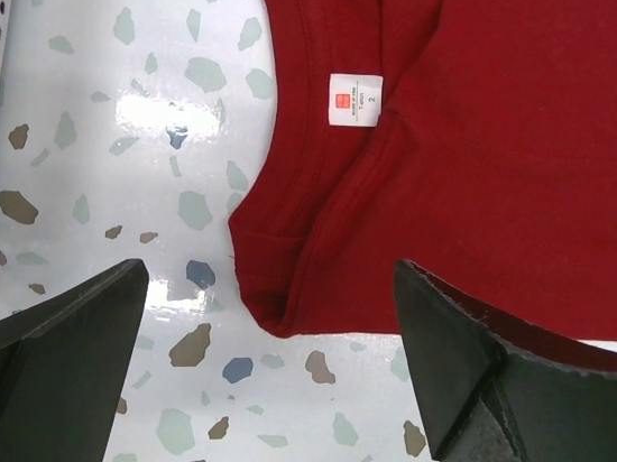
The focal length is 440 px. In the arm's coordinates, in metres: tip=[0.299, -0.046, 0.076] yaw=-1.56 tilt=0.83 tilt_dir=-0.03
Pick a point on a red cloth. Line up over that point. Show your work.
Red cloth: at (495, 175)
Where the gripper would land: (266, 246)
Error right in the picture ≈ 0.113 m
Error up in the picture ≈ 0.034 m
Picture right, in the arm's axes = (cos(yaw), sin(yaw)) = (cos(-1.56), sin(-1.56)) = (0.011, -1.000)
Picture up, in the arm's axes = (-sin(yaw), cos(yaw)) = (1.000, 0.011)
Move = error right × picture right + error up × picture up = 0.113 × (0.011, -1.000) + 0.034 × (1.000, 0.011) = (0.035, -0.113) m
New position = tip + move = (0.299, -0.046) + (0.035, -0.113) = (0.334, -0.159) m
Distance to move = √(0.035² + (-0.113)²) = 0.118 m
Lined up to begin with (within 0.02 m)? 0.118 ≥ 0.02, so no
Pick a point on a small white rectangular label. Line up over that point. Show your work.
Small white rectangular label: at (356, 94)
Where the gripper would land: (266, 246)
Error right in the picture ≈ 0.044 m
Error up in the picture ≈ 0.074 m
Picture right, in the arm's axes = (cos(yaw), sin(yaw)) = (cos(-1.56), sin(-1.56)) = (0.011, -1.000)
Picture up, in the arm's axes = (-sin(yaw), cos(yaw)) = (1.000, 0.011)
Move = error right × picture right + error up × picture up = 0.044 × (0.011, -1.000) + 0.074 × (1.000, 0.011) = (0.074, -0.043) m
New position = tip + move = (0.299, -0.046) + (0.074, -0.043) = (0.373, -0.089) m
Distance to move = √(0.074² + (-0.043)²) = 0.086 m
Lined up to begin with (within 0.02 m)? 0.086 ≥ 0.02, so no
